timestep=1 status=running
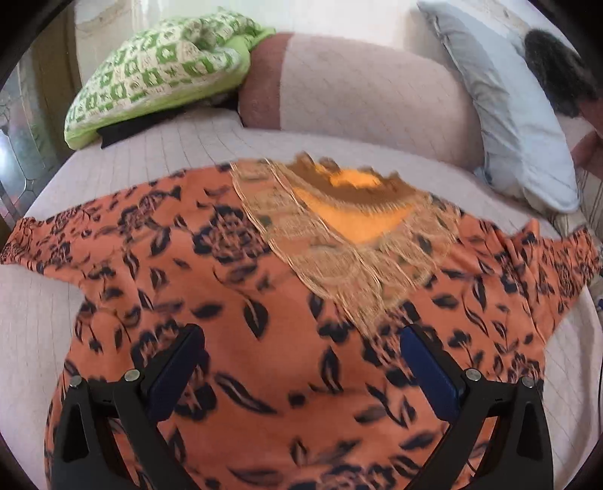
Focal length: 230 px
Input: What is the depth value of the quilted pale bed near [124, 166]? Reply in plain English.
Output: About 29.6 cm from the camera.
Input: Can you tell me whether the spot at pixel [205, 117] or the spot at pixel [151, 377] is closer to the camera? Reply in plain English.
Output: The closer one is the spot at pixel [151, 377].
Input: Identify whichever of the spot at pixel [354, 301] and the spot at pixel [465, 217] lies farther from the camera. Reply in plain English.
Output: Farther: the spot at pixel [465, 217]
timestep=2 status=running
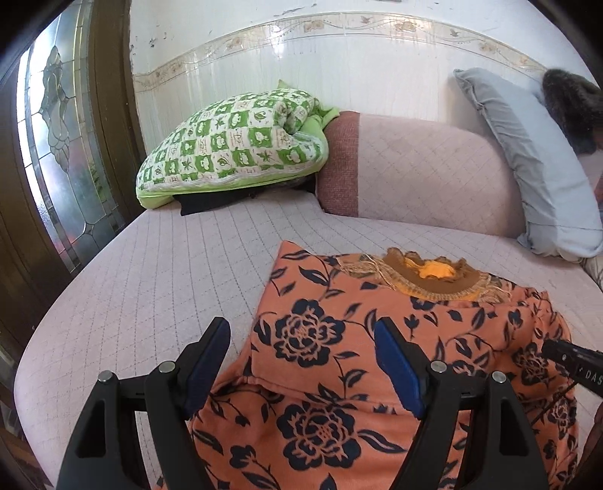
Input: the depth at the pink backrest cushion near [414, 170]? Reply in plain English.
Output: 43.2 cm.
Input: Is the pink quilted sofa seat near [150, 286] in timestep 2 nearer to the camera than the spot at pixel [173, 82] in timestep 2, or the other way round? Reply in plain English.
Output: I'd say the pink quilted sofa seat near [150, 286] in timestep 2.
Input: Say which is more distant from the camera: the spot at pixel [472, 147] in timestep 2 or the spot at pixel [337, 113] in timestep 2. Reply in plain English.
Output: The spot at pixel [337, 113] in timestep 2 lies farther out.
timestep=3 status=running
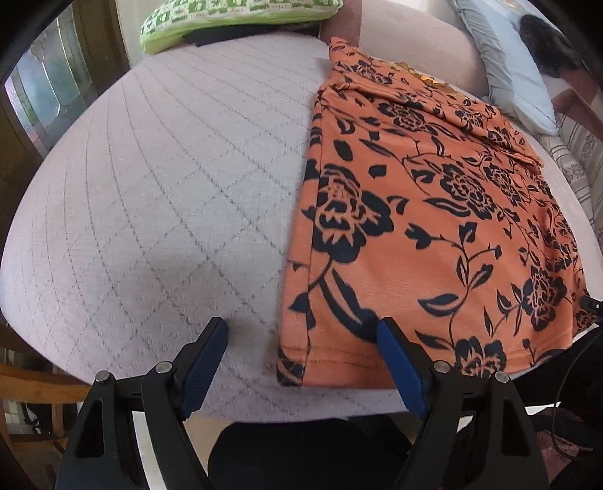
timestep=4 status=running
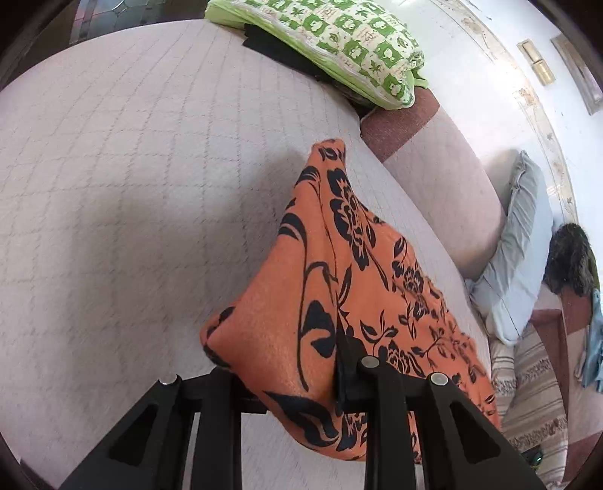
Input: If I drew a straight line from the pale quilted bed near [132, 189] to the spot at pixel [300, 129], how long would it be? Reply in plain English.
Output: 23.0 cm
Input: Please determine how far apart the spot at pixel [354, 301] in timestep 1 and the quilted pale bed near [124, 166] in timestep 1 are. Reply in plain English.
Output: Roughly 41.8 cm.
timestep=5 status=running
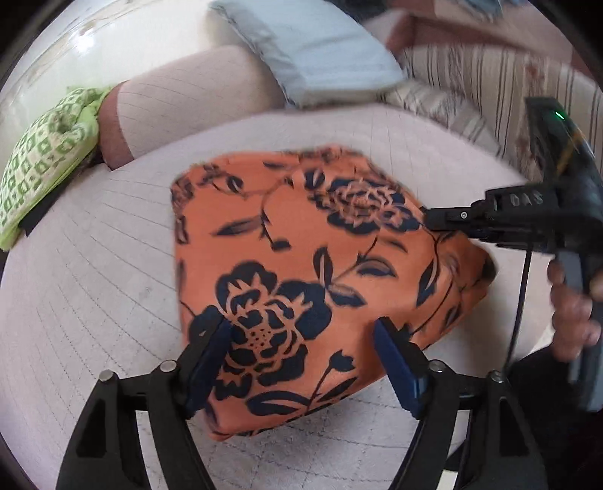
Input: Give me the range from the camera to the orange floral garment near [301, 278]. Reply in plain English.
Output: Roughly 13.7 cm from the viewpoint.
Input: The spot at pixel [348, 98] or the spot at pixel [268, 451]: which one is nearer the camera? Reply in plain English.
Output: The spot at pixel [268, 451] is nearer.
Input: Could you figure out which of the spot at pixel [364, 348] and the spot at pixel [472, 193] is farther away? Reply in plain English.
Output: The spot at pixel [472, 193], it's more distant.
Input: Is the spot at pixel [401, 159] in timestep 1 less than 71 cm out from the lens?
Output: yes
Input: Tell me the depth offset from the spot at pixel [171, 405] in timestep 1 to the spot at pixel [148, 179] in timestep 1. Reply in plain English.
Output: Around 21.2 cm deeper.
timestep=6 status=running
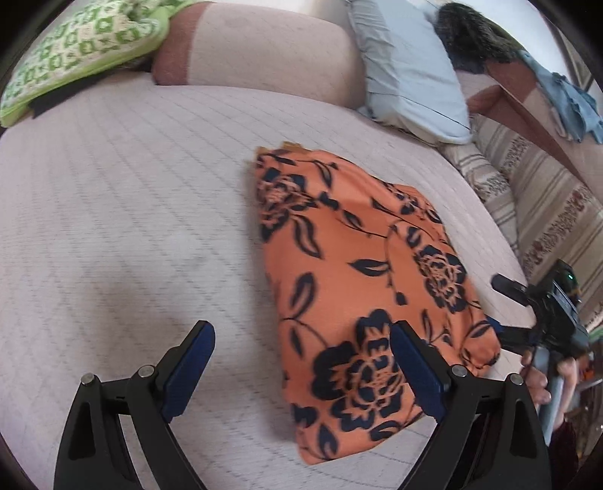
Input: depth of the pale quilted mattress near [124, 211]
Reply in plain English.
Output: About 16.3 cm from the camera.
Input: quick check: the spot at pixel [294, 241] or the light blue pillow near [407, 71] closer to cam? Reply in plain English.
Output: That would be the spot at pixel [294, 241].
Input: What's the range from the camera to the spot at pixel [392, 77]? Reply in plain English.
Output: The depth is 34.4 cm.
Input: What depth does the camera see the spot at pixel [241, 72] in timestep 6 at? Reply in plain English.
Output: Roughly 37.5 cm from the viewpoint.
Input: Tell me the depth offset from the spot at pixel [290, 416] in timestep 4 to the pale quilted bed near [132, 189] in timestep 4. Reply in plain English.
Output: 6.0 cm behind.
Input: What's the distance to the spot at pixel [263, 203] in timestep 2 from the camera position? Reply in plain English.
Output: I'd estimate 52.3 cm.
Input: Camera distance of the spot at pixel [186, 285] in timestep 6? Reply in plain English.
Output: Close to 15.8 cm.
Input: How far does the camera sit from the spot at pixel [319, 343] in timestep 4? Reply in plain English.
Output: Estimated at 7.8 cm.
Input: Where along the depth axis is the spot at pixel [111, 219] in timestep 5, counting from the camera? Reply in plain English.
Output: The spot at pixel [111, 219] in timestep 5 sits about 29.5 cm away.
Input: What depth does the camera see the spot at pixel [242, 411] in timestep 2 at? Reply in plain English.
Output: The spot at pixel [242, 411] in timestep 2 sits about 17.5 cm away.
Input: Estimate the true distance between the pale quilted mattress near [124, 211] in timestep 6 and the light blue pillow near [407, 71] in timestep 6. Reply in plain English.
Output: That's roughly 56.6 cm.
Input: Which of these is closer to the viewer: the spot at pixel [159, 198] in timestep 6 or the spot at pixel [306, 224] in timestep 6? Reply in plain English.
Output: I'd say the spot at pixel [306, 224] in timestep 6.
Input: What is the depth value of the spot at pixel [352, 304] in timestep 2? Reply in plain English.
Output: Roughly 26.5 cm from the viewpoint.
